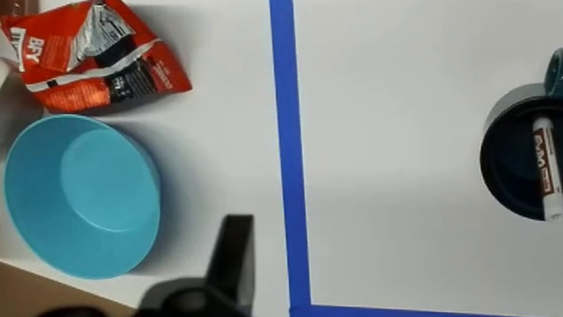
camera-to-red snack bag seen at (x=96, y=54) distance: 61.9 centimetres
depth of the light blue bowl seen at (x=108, y=185): 72.8 centimetres
the red snack bag seen at (x=96, y=54) / point (x=542, y=110) distance: 40.1 centimetres
